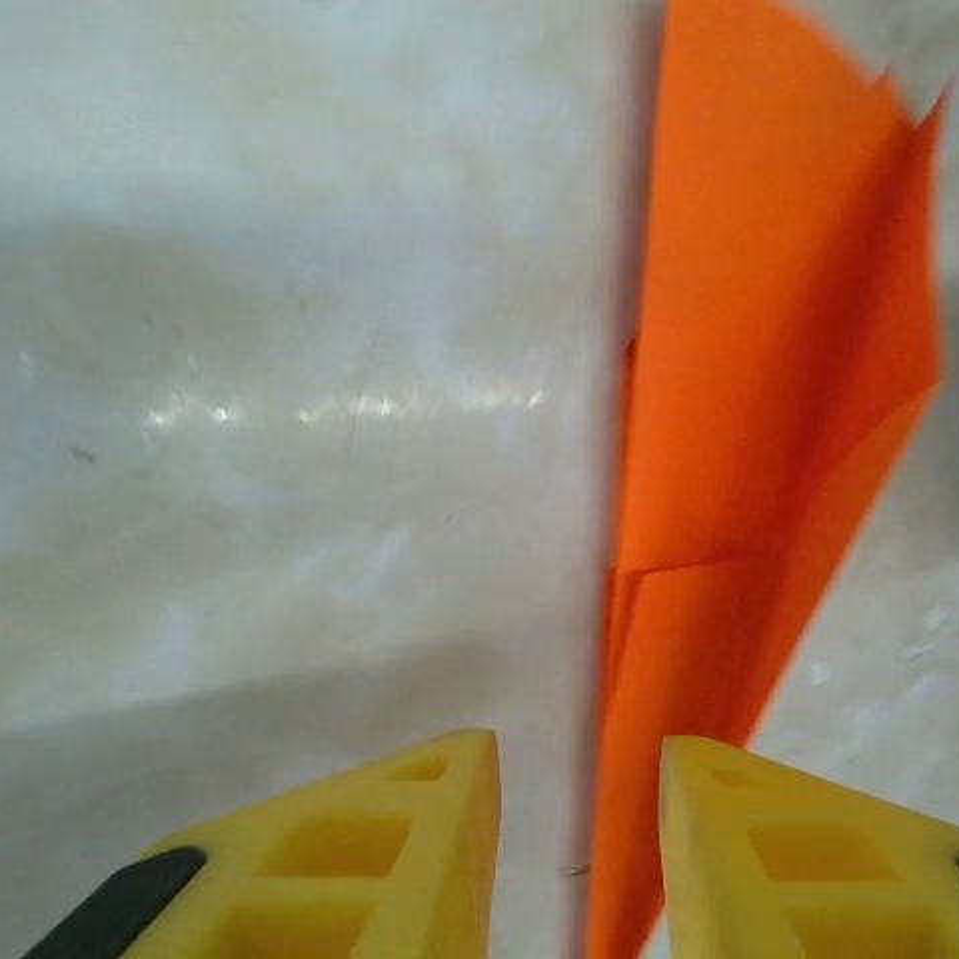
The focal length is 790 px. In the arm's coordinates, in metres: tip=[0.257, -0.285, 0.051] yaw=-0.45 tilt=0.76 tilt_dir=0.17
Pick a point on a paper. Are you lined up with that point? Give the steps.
Paper: pixel (748, 400)
Where the gripper would land, going straight down: (444, 700)
Offset right in the image ≈ 0.061 m
Offset up in the image ≈ 0.048 m
Image right, in the arm's axes = (cos(yaw), sin(yaw)) = (cos(-0.45), sin(-0.45)) = (0.900, -0.435)
Image up, in the arm's axes = (-sin(yaw), cos(yaw)) = (0.435, 0.900)
Move = offset right * image right + offset up * image up = 0.061 * (0.900, -0.435) + 0.048 * (0.435, 0.900) = (0.076, 0.017) m
Target = tip + move = (0.257, -0.285) + (0.076, 0.017) = (0.333, -0.268) m
Length of the move = sqrt(0.076^2 + 0.017^2) = 0.078 m
Lined up (within 0.02 m)? 0.078 >= 0.02, so no
